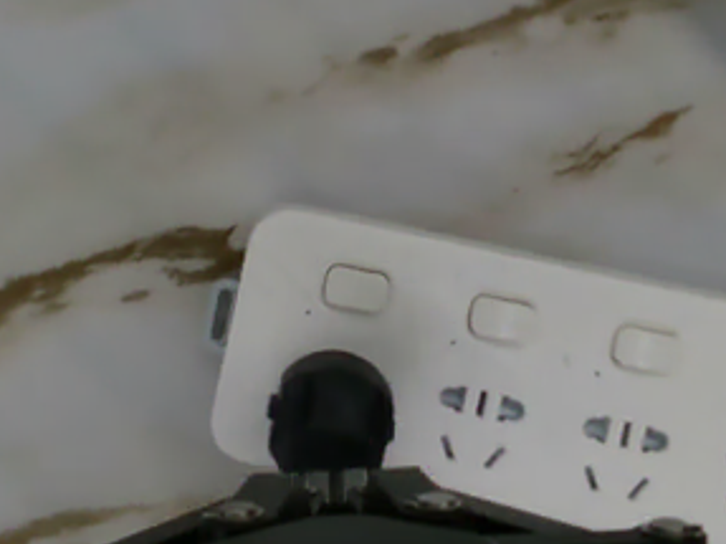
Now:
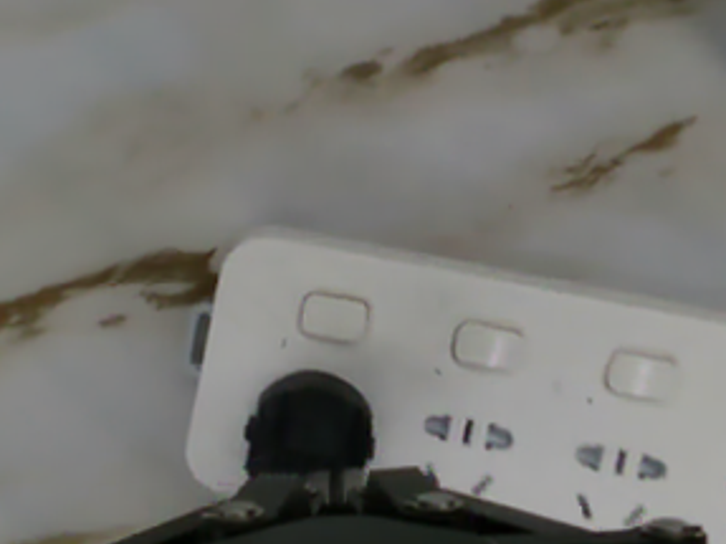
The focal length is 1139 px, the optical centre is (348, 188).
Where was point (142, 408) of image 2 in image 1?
[158, 381]
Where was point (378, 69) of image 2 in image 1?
[394, 54]
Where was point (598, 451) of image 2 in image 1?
[605, 423]
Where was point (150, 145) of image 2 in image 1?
[173, 124]
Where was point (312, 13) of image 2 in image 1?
[332, 1]
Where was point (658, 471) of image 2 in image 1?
[661, 444]
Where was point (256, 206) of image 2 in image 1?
[274, 185]
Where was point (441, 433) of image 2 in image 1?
[456, 405]
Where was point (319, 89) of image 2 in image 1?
[338, 73]
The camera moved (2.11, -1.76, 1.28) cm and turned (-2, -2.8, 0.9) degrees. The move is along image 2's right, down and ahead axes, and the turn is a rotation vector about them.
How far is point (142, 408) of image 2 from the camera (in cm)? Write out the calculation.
Match in image 1: (158, 381)
Lens distortion: small
Corrected for the turn = (158, 381) rotated by (2, 2.8, -0.9) degrees = (218, 342)
Disparity in x = 218 - 142 = 76 px
Pixels from centre = 218 - 348 = -130 px
Depth = (focal length * move right - pixels from centre * move ahead) / disparity = (1139 * 2.11 - (-130) * 1.28) / 76 = (2403.29 - (-166.4)) / 76 = 2569.69 / 76 = 33.8 cm
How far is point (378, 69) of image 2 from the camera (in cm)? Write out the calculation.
Match in image 1: (394, 54)
Lens distortion: small
Corrected for the turn = (394, 54) rotated by (2, 2.8, -0.9) degrees = (448, 12)
Disparity in x = 448 - 378 = 70 px
Pixels from centre = 448 - 348 = 100 px
Depth = (focal length * move right - pixels from centre * move ahead) / disparity = (1139 * 2.11 - 100 * 1.28) / 70 = (2403.29 - 128) / 70 = 2275.29 / 70 = 32.5 cm
